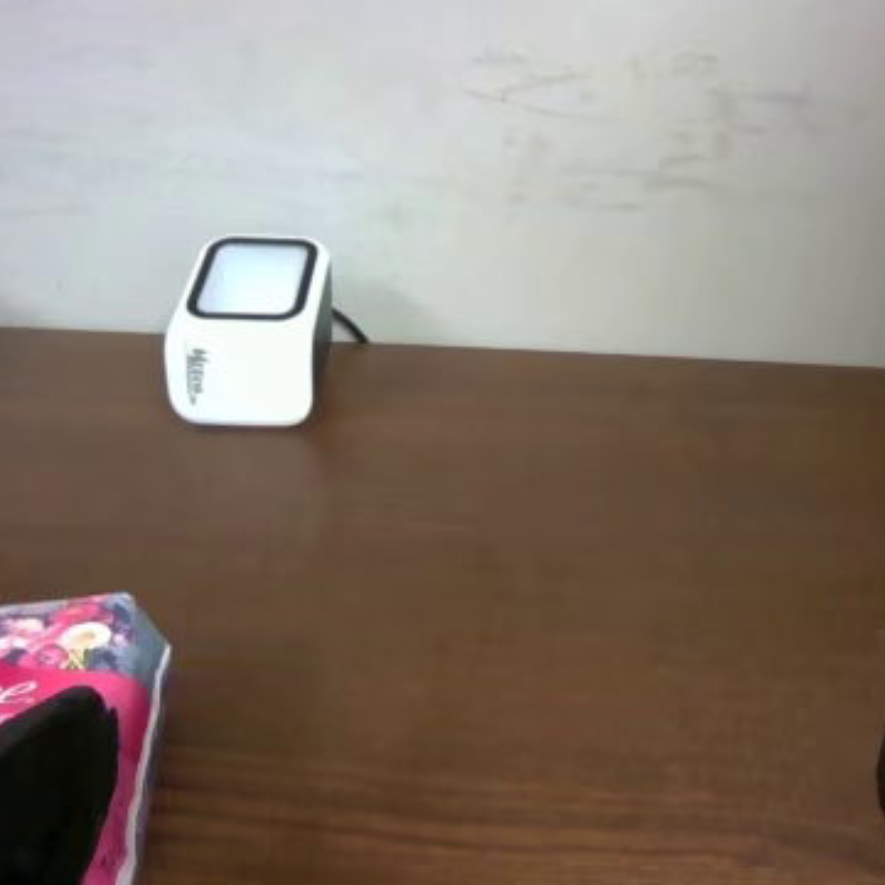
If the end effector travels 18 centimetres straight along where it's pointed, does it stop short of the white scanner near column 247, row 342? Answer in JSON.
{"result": true}

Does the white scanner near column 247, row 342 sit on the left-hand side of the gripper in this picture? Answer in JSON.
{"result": true}

